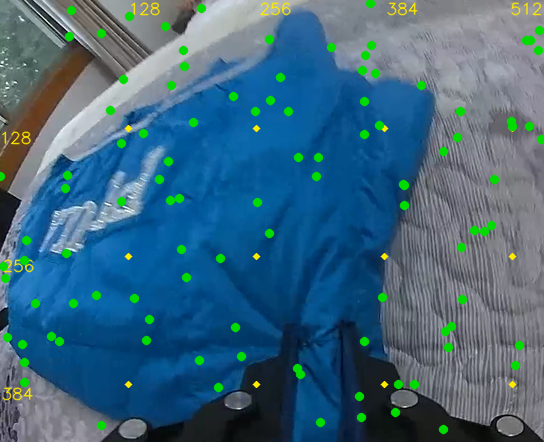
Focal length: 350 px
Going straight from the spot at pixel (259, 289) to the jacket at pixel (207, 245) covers 3.0 centimetres.
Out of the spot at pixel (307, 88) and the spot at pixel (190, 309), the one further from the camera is the spot at pixel (307, 88).
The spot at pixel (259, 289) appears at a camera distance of 13.5 centimetres.
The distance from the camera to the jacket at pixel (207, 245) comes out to 14.5 centimetres.
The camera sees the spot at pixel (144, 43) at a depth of 221.1 centimetres.
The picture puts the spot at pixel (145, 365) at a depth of 14.7 centimetres.
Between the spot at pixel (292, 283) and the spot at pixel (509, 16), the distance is 25.2 centimetres.
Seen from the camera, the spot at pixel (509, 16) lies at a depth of 18.2 centimetres.
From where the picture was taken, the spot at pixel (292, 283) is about 13.1 centimetres away.
